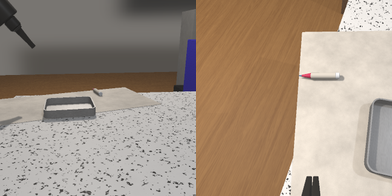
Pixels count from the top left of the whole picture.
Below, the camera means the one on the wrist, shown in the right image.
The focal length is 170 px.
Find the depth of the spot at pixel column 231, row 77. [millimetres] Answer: 1243 millimetres
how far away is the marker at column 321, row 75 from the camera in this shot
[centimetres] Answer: 37.3 centimetres
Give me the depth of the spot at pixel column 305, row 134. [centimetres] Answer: 33.8 centimetres
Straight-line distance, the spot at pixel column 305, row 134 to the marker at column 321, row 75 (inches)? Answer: 5.2 inches
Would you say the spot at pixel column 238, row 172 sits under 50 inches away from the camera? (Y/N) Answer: Y
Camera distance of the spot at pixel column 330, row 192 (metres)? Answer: 0.288 metres
